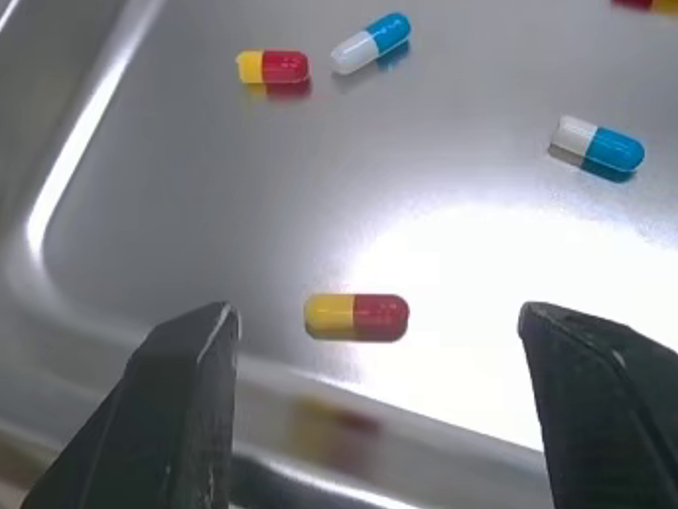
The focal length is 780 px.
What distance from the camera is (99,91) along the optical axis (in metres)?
0.195

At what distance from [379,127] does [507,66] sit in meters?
0.034

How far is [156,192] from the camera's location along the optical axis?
7.17 inches

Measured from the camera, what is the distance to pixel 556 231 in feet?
0.546

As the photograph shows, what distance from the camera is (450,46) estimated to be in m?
0.190

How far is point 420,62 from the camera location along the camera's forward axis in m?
0.189

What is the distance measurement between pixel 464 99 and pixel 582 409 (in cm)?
11.5

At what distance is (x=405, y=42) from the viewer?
0.192 m

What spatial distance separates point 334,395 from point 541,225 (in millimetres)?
57

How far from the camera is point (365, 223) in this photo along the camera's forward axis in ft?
0.566

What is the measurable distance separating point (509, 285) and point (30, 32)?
12.4 cm

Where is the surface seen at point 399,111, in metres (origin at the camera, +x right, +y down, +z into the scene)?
(0.014, -0.034, 0.184)

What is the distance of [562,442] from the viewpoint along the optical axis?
87 millimetres

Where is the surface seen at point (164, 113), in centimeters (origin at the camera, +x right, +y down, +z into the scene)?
(-4.3, -3.5, 19.1)

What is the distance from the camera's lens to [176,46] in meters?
0.199

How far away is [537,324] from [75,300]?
11.5cm

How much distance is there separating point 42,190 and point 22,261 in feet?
0.061

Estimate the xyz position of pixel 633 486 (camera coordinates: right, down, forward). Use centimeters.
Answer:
(2.6, 2.1, 6.9)
